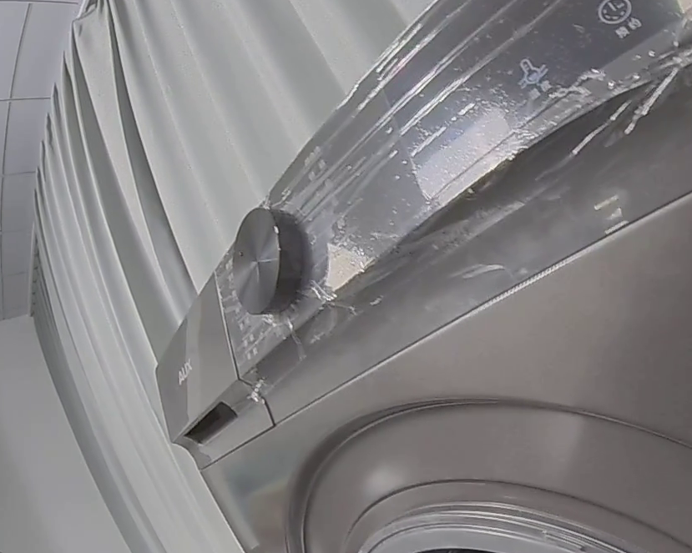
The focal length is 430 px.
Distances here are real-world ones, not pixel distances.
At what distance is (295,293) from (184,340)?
0.620 feet

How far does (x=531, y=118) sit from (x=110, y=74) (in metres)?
1.867

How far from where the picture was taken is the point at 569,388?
5.89 inches

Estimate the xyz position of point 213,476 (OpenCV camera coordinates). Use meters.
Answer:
(-0.141, 0.195, 0.409)

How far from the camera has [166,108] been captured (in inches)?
53.84

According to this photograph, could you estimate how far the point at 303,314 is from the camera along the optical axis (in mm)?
240

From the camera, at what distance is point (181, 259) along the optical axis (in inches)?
57.05

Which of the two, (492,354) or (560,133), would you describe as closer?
(560,133)

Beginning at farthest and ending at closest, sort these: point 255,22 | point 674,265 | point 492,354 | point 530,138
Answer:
point 255,22
point 492,354
point 530,138
point 674,265

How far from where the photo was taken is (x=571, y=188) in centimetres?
13.9

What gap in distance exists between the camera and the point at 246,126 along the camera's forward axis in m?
1.123

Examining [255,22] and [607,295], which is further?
[255,22]

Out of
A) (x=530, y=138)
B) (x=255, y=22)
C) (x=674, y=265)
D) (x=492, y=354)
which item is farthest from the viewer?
(x=255, y=22)

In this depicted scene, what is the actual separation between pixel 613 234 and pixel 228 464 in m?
0.364

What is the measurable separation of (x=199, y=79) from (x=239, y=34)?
8.20 inches

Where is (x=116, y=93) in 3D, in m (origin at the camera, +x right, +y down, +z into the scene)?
(-0.851, -0.698, 1.549)

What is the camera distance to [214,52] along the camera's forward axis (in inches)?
47.03

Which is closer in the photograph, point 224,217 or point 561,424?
point 561,424

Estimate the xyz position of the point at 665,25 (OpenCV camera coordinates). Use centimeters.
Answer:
(9.1, -8.4, 10.6)

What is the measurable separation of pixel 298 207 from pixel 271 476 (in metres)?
0.212

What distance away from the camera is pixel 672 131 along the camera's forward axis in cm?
11.4

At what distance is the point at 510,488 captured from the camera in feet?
0.596

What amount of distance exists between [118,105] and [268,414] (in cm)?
163.6
